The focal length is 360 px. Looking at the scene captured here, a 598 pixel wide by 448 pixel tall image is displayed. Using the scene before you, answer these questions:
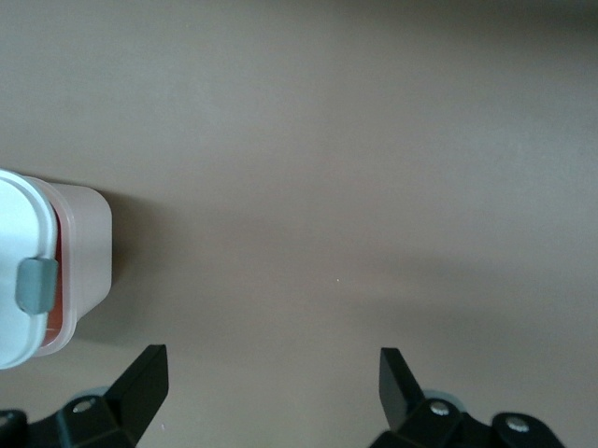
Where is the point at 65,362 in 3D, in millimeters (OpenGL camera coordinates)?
(-412, -240, -627)

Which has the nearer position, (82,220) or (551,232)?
(82,220)

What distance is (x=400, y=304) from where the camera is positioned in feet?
1.913

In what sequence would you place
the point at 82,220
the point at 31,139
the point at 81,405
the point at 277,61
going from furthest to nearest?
1. the point at 31,139
2. the point at 277,61
3. the point at 82,220
4. the point at 81,405

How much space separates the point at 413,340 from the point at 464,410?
155mm

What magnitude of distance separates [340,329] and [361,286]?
0.082 metres

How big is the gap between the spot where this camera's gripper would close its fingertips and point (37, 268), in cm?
37.2

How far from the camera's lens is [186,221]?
0.579 metres

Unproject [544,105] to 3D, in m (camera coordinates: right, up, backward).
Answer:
(0.358, 0.177, -0.528)

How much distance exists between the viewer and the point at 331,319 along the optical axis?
59.2cm

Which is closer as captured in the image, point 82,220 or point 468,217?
point 82,220

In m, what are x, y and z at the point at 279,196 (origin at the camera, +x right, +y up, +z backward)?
(-0.034, 0.045, -0.566)

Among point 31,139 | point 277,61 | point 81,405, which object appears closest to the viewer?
point 81,405

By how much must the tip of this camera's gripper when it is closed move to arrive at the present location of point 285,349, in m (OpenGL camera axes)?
(-0.016, -0.148, -0.440)

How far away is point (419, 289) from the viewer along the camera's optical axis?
1.896 feet

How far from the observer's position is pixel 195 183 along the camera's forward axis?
0.569m

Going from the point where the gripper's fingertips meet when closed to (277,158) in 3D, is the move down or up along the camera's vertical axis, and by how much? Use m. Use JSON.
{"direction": "up", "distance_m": 0.163}

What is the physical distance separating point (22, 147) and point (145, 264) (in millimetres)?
268

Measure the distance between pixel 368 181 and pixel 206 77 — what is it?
29.3cm

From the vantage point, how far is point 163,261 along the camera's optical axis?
1.937 ft

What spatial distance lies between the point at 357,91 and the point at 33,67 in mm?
500

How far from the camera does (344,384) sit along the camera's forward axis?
1.995 feet

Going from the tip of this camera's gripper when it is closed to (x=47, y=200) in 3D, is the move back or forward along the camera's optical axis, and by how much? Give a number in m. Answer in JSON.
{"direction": "forward", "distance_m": 0.263}

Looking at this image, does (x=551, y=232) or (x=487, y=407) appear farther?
(x=487, y=407)

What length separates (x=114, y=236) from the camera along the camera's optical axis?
1.926 feet

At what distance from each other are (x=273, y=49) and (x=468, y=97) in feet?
0.978

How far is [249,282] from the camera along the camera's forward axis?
589 mm
